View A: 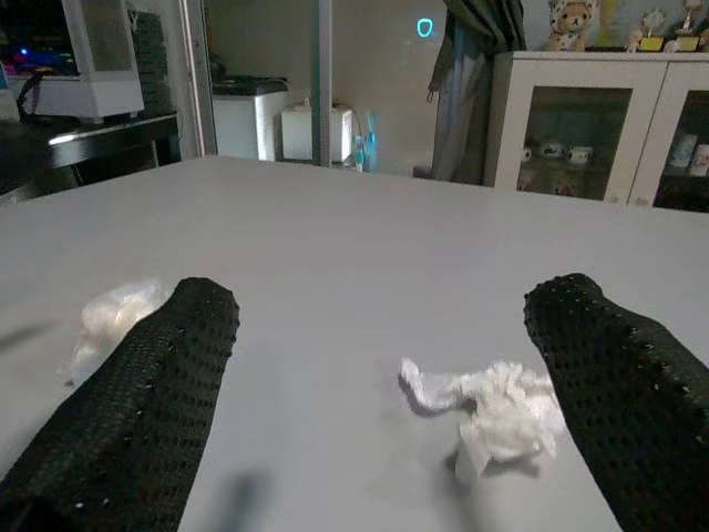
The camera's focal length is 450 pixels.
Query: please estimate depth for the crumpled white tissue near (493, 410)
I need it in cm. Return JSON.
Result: {"value_cm": 19.7}
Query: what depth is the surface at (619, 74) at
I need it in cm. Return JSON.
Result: {"value_cm": 104.5}
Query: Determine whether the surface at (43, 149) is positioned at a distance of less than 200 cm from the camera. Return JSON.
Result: {"value": true}
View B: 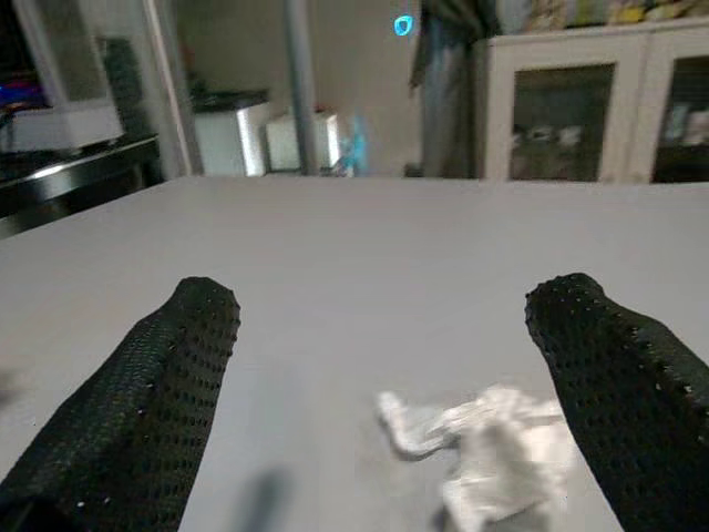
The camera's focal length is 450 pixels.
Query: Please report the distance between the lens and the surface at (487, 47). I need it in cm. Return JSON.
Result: {"value_cm": 110.1}
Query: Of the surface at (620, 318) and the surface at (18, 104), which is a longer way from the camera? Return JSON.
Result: {"value": "surface at (18, 104)"}
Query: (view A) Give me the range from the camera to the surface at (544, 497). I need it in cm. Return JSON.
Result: {"value_cm": 16.3}
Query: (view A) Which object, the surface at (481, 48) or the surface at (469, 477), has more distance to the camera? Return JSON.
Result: {"value": "surface at (481, 48)"}
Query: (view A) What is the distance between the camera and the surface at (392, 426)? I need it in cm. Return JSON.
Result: {"value_cm": 19.5}
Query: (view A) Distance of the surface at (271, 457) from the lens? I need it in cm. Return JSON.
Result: {"value_cm": 17.9}
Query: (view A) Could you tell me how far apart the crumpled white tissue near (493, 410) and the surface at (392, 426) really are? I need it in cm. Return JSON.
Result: {"value_cm": 4.5}
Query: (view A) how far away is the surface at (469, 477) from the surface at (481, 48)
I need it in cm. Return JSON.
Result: {"value_cm": 147.9}
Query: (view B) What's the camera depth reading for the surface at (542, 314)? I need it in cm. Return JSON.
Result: {"value_cm": 9.7}
